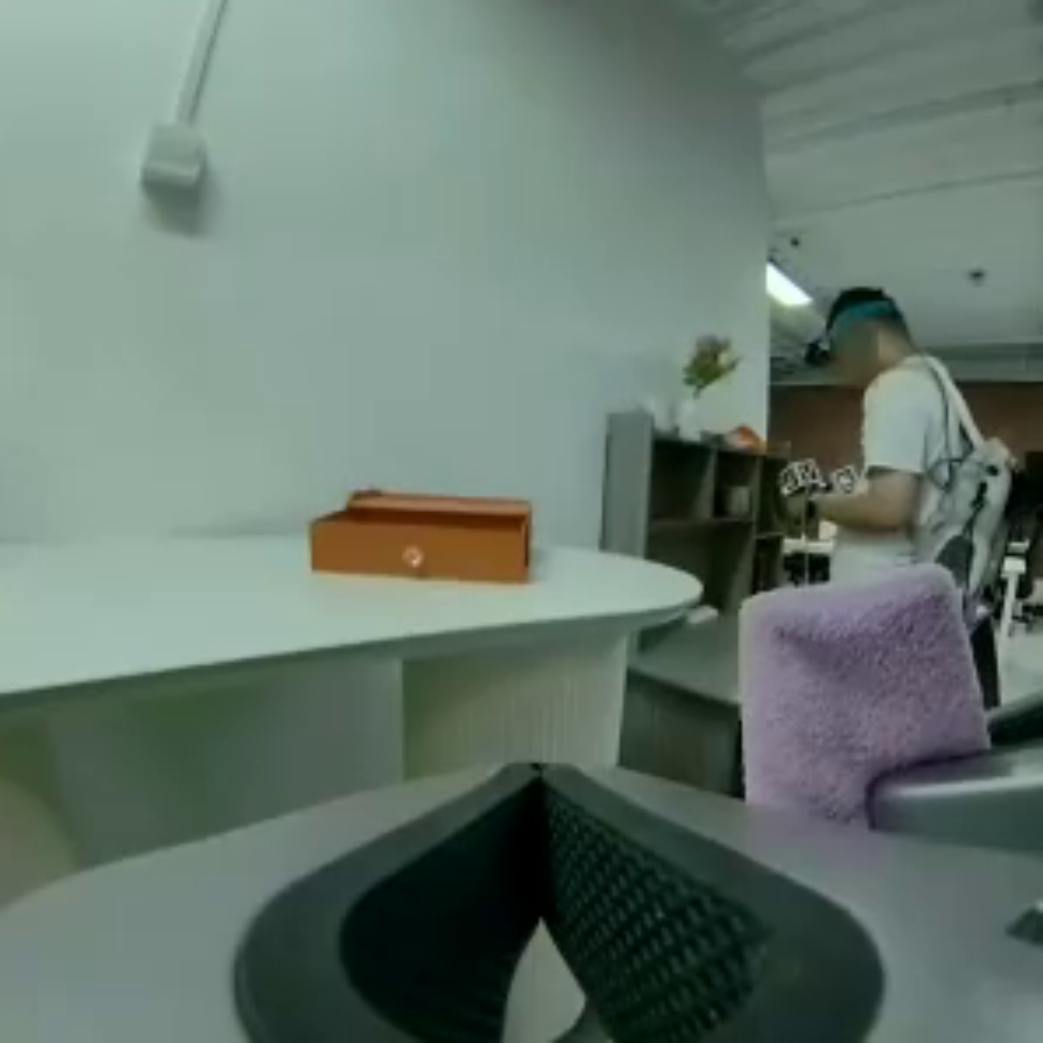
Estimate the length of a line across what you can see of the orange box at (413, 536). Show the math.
True span ≈ 24.0 cm
Edge pixels: (309, 530), (529, 543)
Apparent span = √((529 − 309)² + (543 − 530)²) = 220 px
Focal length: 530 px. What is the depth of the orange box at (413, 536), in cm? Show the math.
Depth = focal length × true span / apparent span = 530 × 24.0 / 220 = 57.8 cm
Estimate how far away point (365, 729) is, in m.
0.945
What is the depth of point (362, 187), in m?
0.837
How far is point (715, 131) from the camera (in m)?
1.573
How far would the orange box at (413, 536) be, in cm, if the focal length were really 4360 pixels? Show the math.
Depth = focal length × true span / apparent span = 4360 × 24.0 / 220 = 475.6 cm
